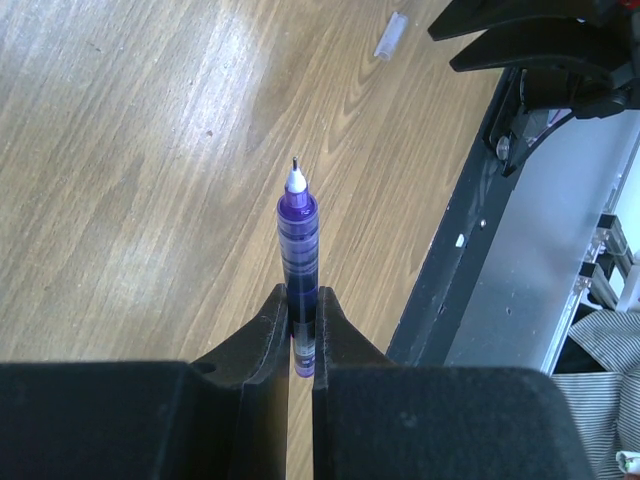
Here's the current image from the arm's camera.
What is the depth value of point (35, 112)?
About 20.1 cm.

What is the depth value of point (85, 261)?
About 23.0 cm.

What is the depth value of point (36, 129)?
About 20.3 cm.

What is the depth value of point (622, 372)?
About 81.8 cm.

